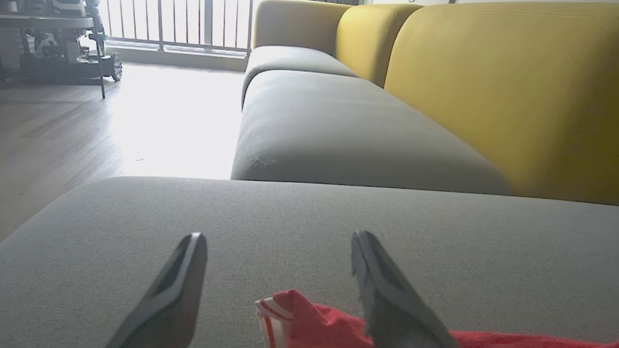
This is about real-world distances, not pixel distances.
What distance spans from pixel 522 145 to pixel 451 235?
0.517 meters

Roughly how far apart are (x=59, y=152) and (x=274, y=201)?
1.414 m

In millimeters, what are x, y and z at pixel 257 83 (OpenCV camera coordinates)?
(-206, -353, 1463)

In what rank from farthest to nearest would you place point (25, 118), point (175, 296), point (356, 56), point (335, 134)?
point (356, 56), point (25, 118), point (335, 134), point (175, 296)

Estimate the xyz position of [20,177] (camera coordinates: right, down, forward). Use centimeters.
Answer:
(-103.4, 0.5, 122.0)

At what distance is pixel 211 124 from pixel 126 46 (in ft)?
7.672

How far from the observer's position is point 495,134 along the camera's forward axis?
0.915m

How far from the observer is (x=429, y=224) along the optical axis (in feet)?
1.436

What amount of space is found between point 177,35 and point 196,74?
2.703ft

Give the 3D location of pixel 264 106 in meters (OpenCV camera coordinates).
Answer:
(-0.126, -0.187, 1.041)

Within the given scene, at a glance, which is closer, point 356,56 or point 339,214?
point 339,214

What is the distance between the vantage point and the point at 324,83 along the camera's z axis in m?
1.381

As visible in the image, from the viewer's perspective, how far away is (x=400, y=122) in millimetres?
973

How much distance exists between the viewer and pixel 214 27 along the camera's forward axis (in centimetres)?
385.6

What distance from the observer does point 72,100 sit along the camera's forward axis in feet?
7.136

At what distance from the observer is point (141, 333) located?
6.6 centimetres

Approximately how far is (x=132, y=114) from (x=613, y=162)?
6.835ft

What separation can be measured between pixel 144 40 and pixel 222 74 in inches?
42.34

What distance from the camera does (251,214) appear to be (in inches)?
16.55

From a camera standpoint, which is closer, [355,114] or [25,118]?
[355,114]

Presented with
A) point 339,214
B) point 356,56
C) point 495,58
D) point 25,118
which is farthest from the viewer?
point 356,56

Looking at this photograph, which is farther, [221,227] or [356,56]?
[356,56]

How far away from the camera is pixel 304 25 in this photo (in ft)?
9.303
